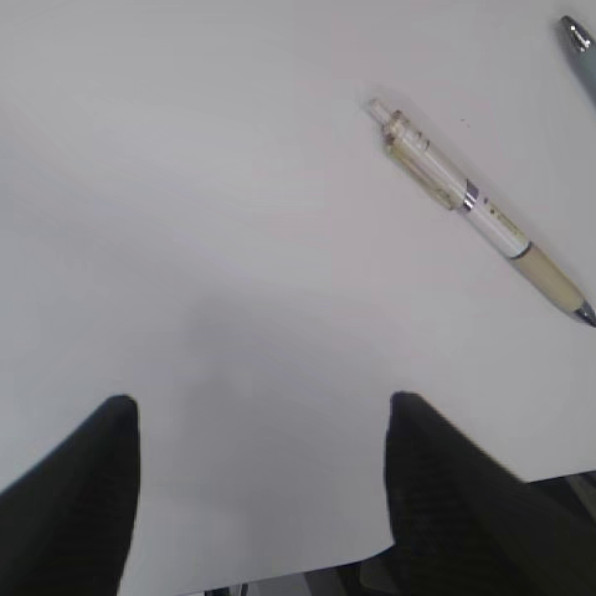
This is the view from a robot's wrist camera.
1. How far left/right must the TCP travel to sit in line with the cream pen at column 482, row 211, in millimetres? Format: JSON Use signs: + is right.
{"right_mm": 98}
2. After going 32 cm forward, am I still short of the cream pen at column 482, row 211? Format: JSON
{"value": false}
